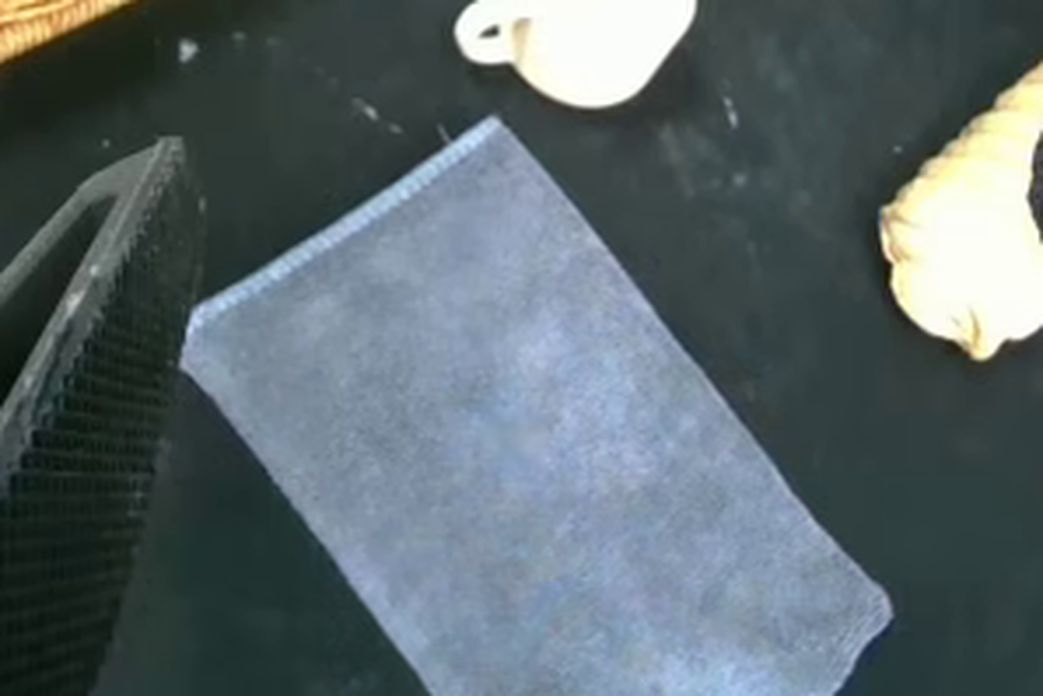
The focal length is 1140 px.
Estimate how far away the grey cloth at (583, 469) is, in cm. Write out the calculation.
True span ≈ 11.0 cm
Edge pixels: (380, 619), (704, 381)
Span in the image = √((704 - 380)² + (619 - 381)²) = 402 px
Depth = focal length × true span / span in the image = 1140 × 11.0 / 402 = 31.2 cm
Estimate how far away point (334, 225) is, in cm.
31.5
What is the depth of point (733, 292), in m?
0.350
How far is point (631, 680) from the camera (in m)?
0.281
